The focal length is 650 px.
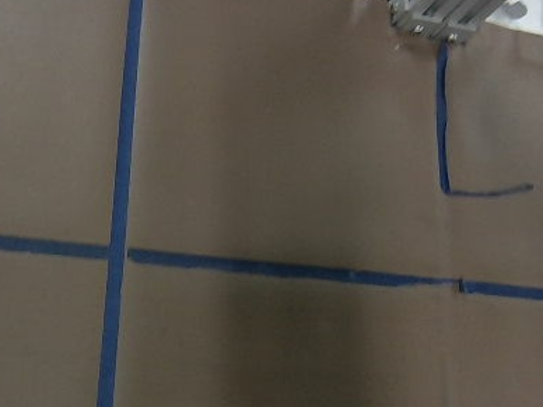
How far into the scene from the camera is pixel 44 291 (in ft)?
1.32

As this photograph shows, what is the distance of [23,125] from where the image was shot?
0.42 meters

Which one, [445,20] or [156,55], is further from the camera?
[445,20]

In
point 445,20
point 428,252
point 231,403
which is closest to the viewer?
point 231,403

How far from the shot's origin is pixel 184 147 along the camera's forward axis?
44.8 cm

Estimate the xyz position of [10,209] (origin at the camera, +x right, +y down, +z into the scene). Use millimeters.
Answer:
(-169, 3, 407)

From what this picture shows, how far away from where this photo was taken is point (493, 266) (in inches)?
19.61

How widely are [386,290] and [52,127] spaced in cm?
25.8

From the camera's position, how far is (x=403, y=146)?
1.629 ft

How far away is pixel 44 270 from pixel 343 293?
0.673 ft

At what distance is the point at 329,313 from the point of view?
17.89 inches

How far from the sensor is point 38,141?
421 millimetres

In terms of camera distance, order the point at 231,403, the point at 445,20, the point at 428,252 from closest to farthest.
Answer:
the point at 231,403 < the point at 428,252 < the point at 445,20

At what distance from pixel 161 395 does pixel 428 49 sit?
32.7cm

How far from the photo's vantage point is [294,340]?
1.456 feet

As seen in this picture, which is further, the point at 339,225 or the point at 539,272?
the point at 539,272

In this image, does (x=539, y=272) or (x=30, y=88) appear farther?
(x=539, y=272)

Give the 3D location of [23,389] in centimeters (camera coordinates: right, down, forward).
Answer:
(-15.5, 11.6, 38.8)

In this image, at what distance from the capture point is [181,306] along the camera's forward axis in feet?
1.40

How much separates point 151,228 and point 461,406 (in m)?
0.25

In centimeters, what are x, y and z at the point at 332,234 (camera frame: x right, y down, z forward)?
(4.3, 2.2, 46.7)

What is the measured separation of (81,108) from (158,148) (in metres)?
0.06

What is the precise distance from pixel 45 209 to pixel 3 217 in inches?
1.06
